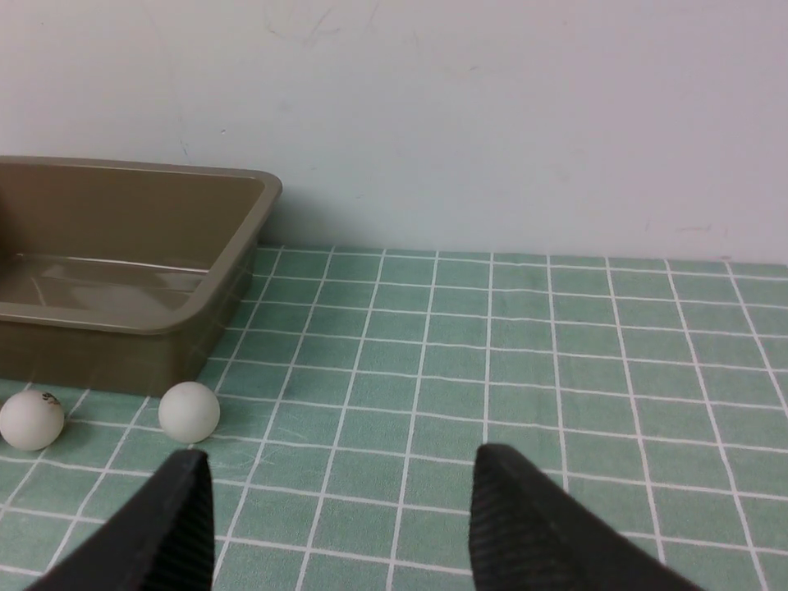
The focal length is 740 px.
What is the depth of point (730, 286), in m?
0.603
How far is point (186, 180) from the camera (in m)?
0.640
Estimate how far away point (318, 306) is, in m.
0.623
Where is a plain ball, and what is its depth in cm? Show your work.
Position in the image: (188, 409)
Edge pixels: (158, 412), (219, 412)
Size in the image = 219 - 158 = 61 px
Actual size ~ 3.9 cm
Depth = focal length * actual size / size in the image = 740 * 3.9 / 61 = 47.3 cm
